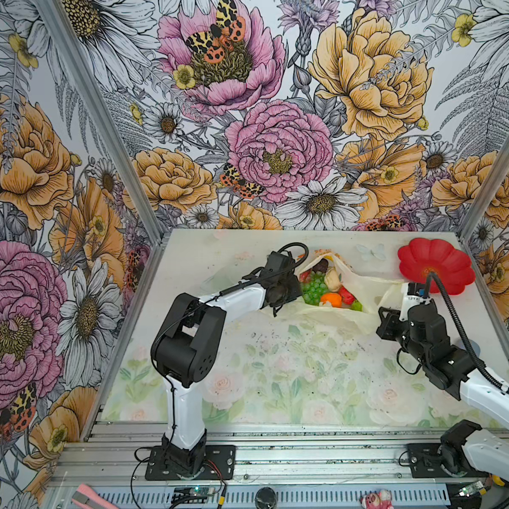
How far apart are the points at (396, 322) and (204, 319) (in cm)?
43.3
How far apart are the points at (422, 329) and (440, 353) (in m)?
0.064
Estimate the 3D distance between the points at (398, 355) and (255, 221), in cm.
73.5
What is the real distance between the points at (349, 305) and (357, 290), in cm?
9.6
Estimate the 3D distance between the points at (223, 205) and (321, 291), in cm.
48.5
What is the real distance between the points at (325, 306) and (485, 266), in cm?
66.8
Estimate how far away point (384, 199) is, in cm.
116.4
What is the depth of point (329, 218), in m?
1.230
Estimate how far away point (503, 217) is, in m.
1.056
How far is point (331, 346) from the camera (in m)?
0.947
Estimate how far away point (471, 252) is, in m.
1.246
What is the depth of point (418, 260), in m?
1.165
